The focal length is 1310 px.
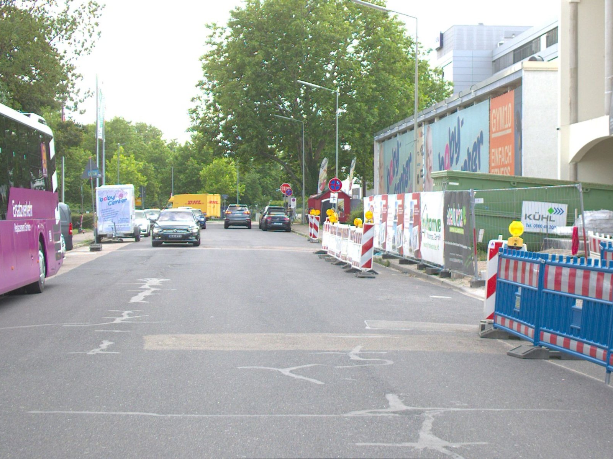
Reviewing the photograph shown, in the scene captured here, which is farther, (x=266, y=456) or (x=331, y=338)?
(x=331, y=338)

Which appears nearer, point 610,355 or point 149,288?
point 610,355

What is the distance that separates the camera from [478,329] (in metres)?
16.5

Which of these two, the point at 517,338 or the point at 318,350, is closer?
the point at 318,350

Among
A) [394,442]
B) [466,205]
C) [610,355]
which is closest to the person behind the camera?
[394,442]

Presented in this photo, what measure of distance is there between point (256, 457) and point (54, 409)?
7.58 feet

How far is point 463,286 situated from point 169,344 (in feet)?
41.1

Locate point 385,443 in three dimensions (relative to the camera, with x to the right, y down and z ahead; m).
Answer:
(0.50, 1.36, 8.37)

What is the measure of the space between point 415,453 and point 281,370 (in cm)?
393

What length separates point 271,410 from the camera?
9.70m

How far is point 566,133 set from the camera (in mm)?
52217

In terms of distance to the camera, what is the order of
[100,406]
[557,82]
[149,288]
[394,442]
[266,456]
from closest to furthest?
[266,456]
[394,442]
[100,406]
[149,288]
[557,82]

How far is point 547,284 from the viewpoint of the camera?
14.2m

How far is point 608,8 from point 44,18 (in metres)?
42.5

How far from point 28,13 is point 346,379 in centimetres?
7038

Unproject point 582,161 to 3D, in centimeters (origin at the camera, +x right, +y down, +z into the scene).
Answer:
(980, -238, 4652)

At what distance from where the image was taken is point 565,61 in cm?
5216

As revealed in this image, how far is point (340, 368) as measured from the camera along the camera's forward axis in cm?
1218

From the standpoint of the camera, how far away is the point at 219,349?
1362 centimetres

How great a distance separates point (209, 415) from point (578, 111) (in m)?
39.0

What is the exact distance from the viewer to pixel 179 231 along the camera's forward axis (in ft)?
167

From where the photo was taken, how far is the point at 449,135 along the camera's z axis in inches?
2915

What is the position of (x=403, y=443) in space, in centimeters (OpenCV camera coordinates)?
(62, 135, 834)
